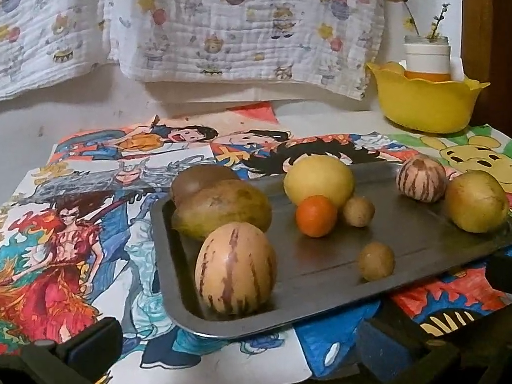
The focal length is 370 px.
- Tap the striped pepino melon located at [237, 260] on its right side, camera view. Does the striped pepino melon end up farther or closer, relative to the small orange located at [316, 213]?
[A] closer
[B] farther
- [B] farther
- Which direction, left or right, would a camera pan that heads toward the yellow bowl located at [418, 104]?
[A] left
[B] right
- [B] right
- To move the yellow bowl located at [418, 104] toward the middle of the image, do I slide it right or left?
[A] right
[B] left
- [B] left
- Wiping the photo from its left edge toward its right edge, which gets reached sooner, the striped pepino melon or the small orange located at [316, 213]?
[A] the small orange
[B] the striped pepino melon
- [B] the striped pepino melon
